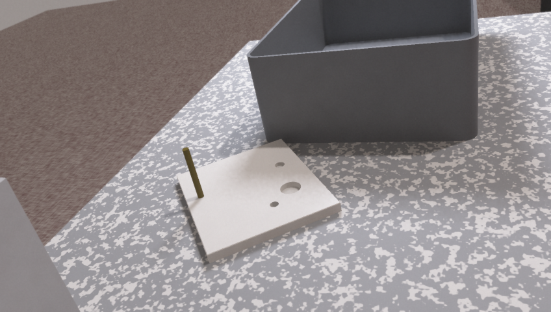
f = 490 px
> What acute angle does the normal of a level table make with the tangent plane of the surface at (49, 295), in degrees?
0°
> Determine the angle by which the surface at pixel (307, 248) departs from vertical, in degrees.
90°
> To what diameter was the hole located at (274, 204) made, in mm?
8 millimeters
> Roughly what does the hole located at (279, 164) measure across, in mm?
9 millimeters
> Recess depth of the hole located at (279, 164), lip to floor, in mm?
4 millimeters
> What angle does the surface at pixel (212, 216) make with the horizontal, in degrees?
0°
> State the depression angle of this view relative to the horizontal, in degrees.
29°
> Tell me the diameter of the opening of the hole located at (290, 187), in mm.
18 millimeters
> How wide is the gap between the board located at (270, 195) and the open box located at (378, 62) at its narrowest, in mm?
4 millimeters
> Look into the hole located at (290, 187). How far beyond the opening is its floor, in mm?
5 millimeters
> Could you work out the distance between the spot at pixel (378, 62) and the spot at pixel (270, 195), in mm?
149 millimeters
